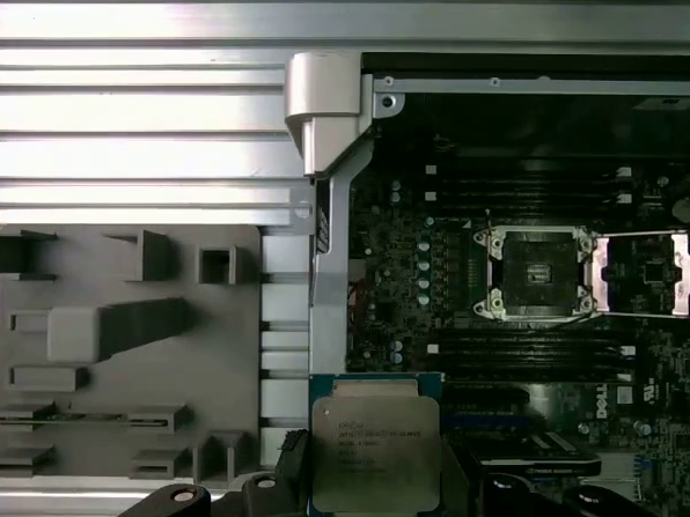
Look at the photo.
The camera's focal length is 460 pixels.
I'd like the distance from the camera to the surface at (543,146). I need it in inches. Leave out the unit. 13
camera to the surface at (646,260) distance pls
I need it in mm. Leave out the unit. 359
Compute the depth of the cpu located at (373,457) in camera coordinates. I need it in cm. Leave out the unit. 15
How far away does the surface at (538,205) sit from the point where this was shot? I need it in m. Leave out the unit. 0.36
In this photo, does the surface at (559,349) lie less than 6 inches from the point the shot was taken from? no
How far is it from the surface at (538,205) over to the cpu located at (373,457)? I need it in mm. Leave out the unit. 276
